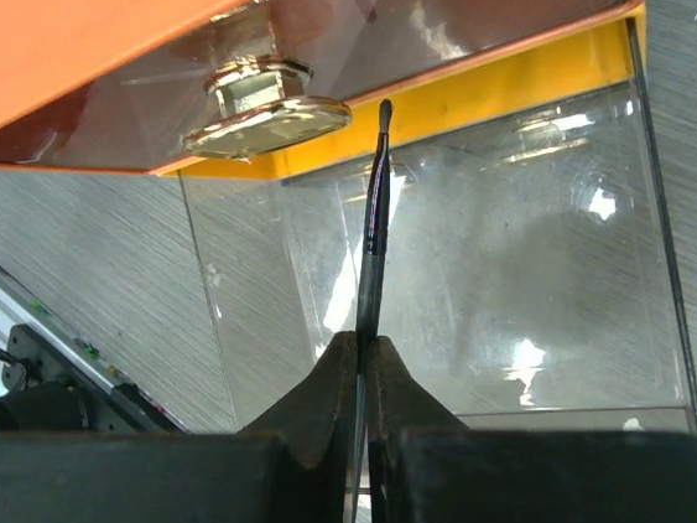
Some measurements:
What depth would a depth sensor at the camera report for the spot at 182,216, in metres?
0.396 m
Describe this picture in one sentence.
A dark gripper holds a thin black brush over a clear plastic container, next to an orange and brown object with a shiny gold knob, on a grey surface.
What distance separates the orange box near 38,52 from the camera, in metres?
0.115 m
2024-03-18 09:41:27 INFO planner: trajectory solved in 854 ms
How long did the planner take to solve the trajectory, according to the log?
The planner took 854 ms to solve the trajectory.
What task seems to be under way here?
Picking up or placing a brush
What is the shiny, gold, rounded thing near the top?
A metal knob
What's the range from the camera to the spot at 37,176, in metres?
0.475 m
